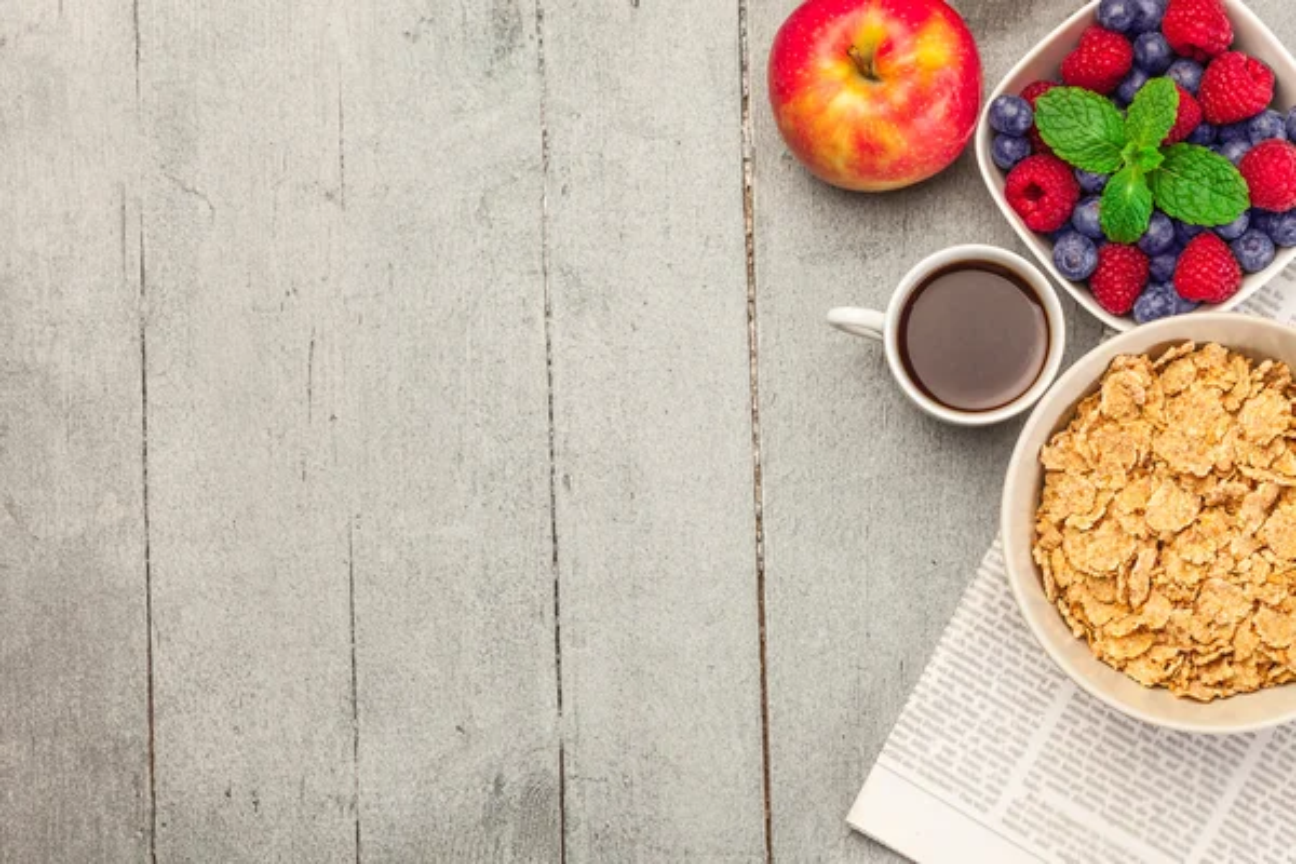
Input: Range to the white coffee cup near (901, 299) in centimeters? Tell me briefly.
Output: The white coffee cup near (901, 299) sits about 82.2 cm away.
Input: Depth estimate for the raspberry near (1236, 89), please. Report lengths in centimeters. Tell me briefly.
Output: Somewhere near 79.5 cm.
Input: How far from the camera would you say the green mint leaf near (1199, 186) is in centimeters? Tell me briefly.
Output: 79.6 cm.
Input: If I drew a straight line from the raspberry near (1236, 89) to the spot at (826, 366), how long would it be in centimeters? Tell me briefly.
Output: ~17.8 cm
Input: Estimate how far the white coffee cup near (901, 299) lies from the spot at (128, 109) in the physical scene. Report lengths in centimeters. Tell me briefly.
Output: It comes to 30.8 cm.
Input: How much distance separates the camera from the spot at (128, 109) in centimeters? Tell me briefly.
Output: Approximately 89.1 cm.
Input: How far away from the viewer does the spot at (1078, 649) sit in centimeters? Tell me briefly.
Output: Around 79.6 cm.
